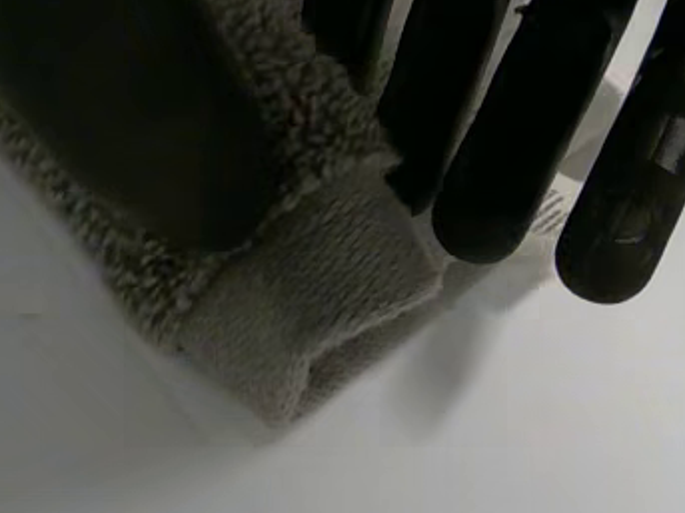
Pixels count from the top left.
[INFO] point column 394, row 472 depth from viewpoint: 14 cm
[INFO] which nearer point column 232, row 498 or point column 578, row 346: Point column 232, row 498
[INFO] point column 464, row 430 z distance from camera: 16 cm
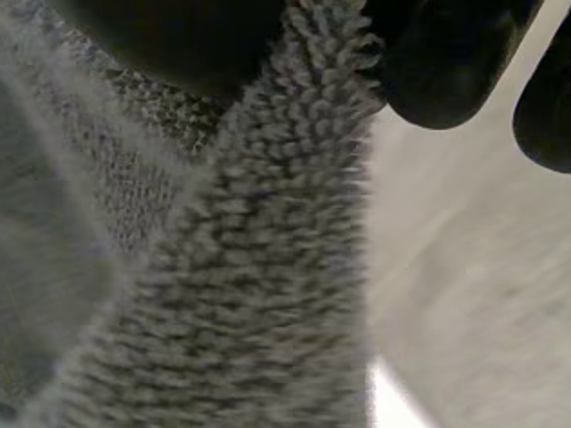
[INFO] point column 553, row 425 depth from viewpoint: 62 cm
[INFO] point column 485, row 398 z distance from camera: 65 cm
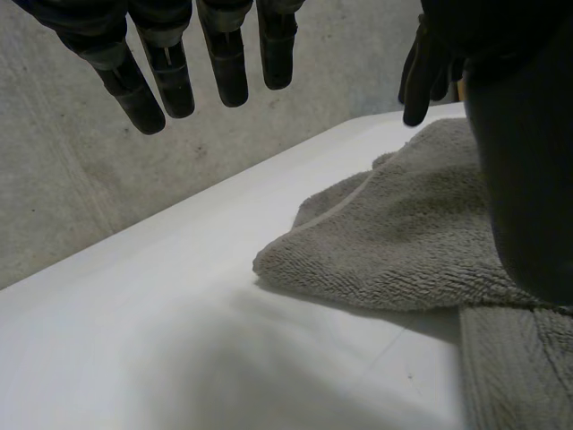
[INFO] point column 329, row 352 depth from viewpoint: 21 cm
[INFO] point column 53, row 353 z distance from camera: 30 cm
